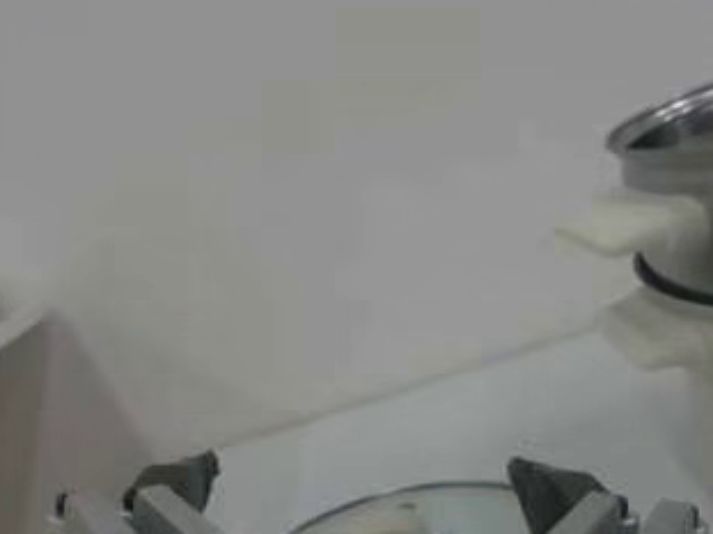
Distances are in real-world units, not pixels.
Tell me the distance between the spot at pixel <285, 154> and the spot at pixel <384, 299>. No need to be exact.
17 centimeters
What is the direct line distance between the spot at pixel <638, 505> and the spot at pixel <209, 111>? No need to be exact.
49 centimeters
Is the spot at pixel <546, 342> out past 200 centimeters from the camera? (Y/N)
N
